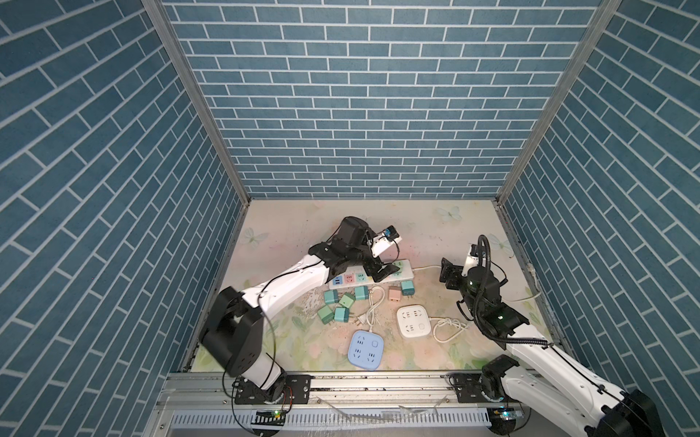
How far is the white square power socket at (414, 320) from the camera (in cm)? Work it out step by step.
Actual size ≈ 9.8 cm
Edges: (411, 304), (416, 336)
Size in pixels = √((416 − 411)² + (336 − 304)²) = 32 px
Focal length ≈ 270 px
Depth = focal length × actual size / size in pixels = 270 × 9.8 / 32 = 82.7 cm
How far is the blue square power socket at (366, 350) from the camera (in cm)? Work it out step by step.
Actual size ≈ 10.5 cm
Edges: (348, 346), (383, 353)
Size in pixels = √((383 − 348)² + (353 − 346)²) = 36 px
Depth = focal length × actual size / size in pixels = 270 × 10.5 / 36 = 78.8 cm
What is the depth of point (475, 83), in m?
0.879
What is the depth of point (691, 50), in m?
0.548
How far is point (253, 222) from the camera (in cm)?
116.3
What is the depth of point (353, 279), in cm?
94.3
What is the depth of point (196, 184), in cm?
91.9
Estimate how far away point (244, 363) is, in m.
0.452
